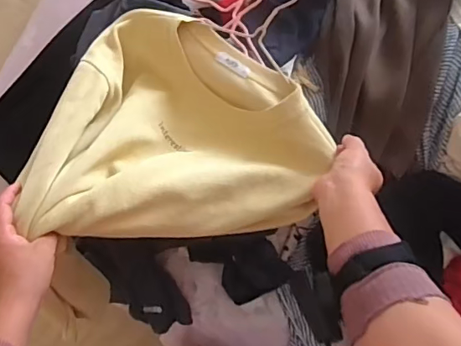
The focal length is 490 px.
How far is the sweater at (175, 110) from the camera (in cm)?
66.1
